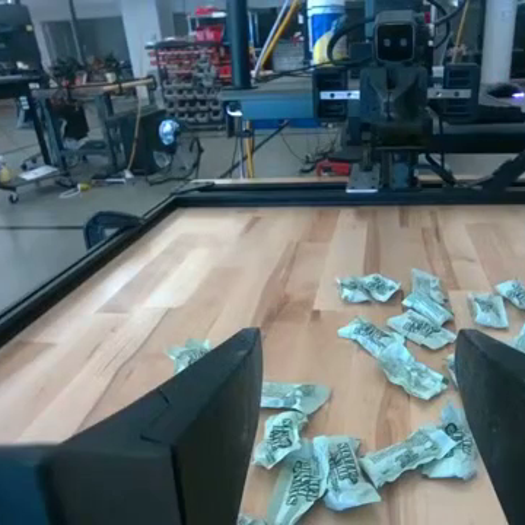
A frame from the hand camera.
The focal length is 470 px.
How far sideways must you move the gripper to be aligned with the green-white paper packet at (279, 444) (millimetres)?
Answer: 33 millimetres to the left.
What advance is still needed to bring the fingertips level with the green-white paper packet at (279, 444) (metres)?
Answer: 0.124 metres.
